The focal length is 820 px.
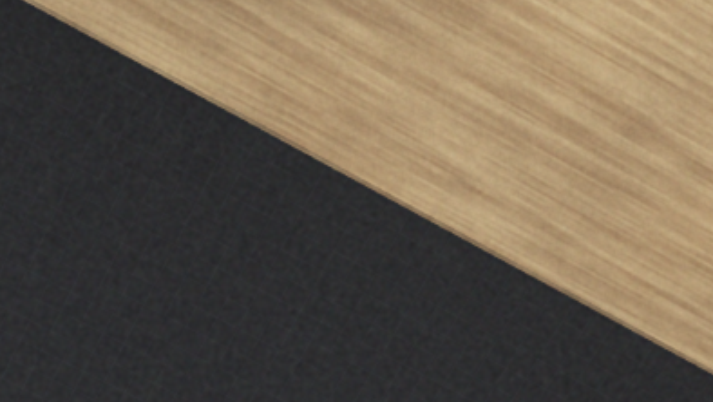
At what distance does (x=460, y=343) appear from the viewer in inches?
48.18

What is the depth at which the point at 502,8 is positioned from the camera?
0.293 metres

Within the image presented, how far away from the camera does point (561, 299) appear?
121.1 centimetres

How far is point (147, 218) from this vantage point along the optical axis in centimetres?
119.0

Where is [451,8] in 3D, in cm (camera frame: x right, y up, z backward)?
(3.3, 6.8, -29.3)

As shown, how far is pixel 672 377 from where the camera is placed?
1.233 metres

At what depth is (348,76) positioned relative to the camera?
0.974ft

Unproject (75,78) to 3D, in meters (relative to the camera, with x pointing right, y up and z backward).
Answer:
(-0.394, 0.171, -1.154)

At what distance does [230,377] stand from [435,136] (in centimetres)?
100.1

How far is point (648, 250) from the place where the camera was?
0.308 m

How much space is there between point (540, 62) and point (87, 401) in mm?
1115

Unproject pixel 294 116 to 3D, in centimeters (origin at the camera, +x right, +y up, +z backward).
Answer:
(-2.3, 3.0, -30.0)

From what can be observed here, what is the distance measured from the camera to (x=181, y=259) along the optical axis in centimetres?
120.1

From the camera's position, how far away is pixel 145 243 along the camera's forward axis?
1197mm
